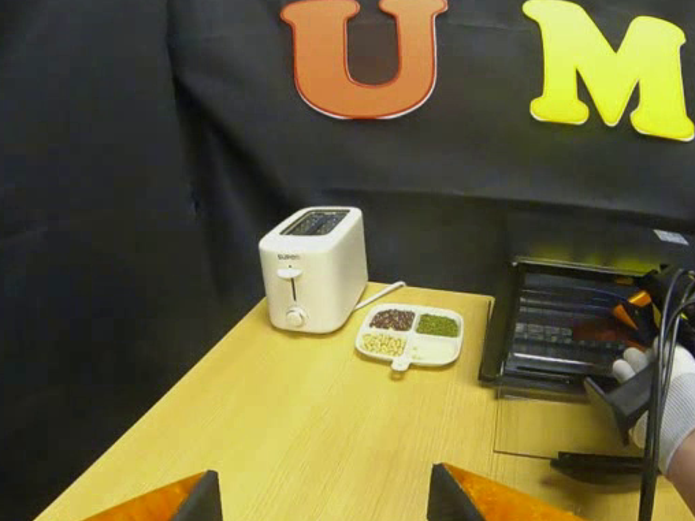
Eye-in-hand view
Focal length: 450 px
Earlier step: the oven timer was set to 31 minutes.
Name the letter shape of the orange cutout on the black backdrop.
a letter U
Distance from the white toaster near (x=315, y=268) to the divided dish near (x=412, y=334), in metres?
0.172 metres
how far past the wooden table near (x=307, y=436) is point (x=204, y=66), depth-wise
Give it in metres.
0.284 metres
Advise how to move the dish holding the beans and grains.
keep it level to avoid spilling
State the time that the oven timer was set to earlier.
The oven timer was set to 31 minutes.
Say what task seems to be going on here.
using an open countertop oven
